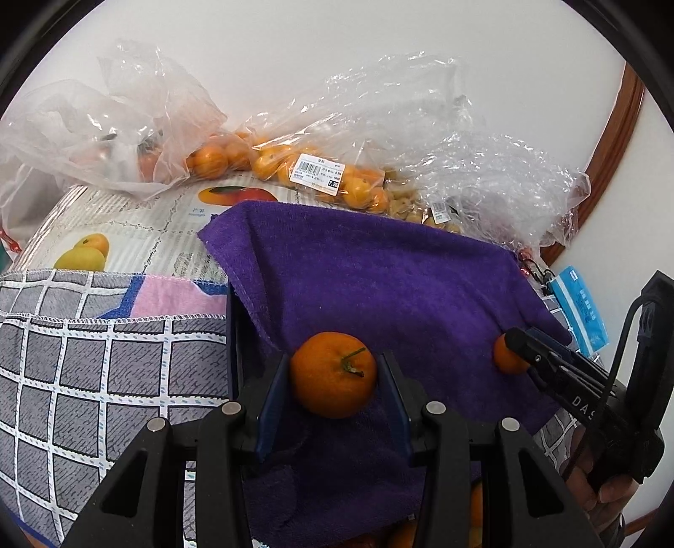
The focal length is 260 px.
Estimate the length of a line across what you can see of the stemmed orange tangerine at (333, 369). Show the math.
Actual size ≈ 4.2 cm
Opposite edges: (333, 331), (333, 419)
Size in pixels = 419 − 331 = 88 px
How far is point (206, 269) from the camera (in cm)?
17.2
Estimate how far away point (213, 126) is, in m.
0.202
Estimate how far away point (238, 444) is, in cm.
6.4
